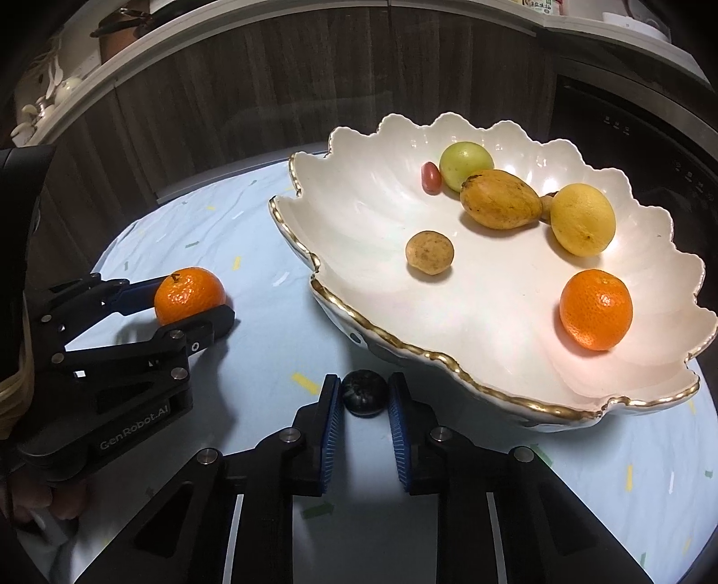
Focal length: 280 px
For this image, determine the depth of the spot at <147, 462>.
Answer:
The spot at <147, 462> has a depth from the camera of 0.099 m.
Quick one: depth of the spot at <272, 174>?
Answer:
The z-distance from the camera to the spot at <272, 174> is 0.292 m.
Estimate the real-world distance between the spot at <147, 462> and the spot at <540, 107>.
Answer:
Taking depth into account, the spot at <147, 462> and the spot at <540, 107> are 0.892 m apart.
